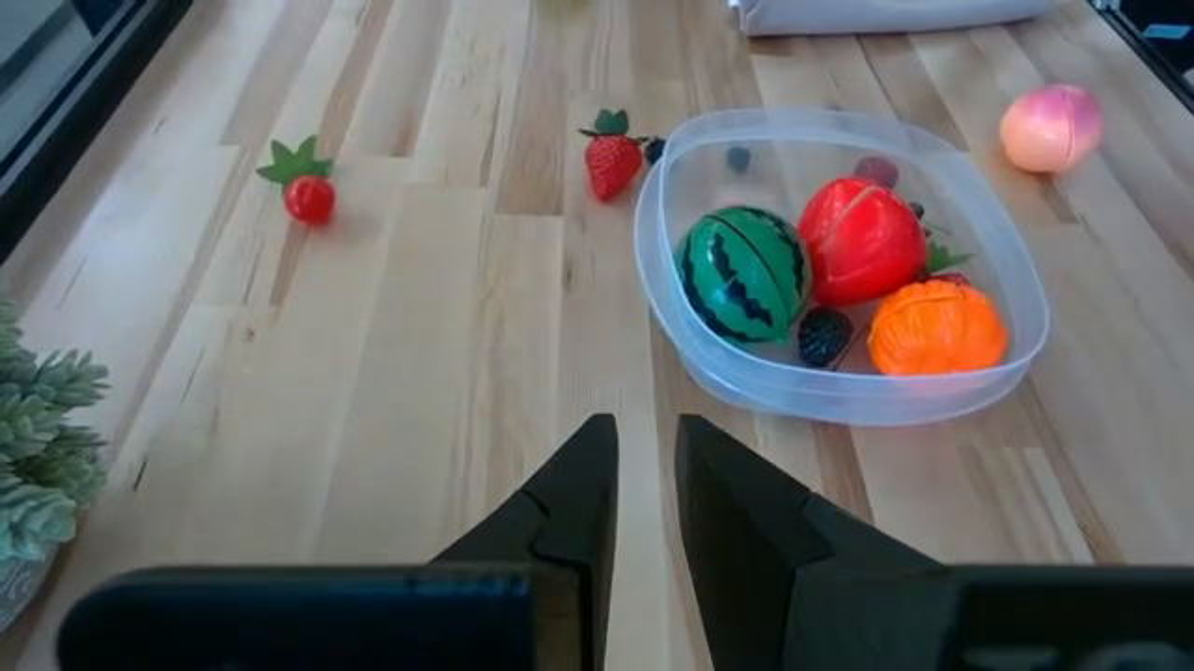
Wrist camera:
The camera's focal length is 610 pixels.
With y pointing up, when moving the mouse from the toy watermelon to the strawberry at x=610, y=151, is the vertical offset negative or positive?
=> positive
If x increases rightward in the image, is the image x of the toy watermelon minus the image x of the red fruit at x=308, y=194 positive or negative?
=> positive
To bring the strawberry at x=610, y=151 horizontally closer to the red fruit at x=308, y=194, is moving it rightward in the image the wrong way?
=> yes
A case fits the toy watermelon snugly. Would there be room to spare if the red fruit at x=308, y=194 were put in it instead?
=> yes
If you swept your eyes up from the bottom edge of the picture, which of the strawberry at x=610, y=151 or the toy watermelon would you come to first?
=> the toy watermelon
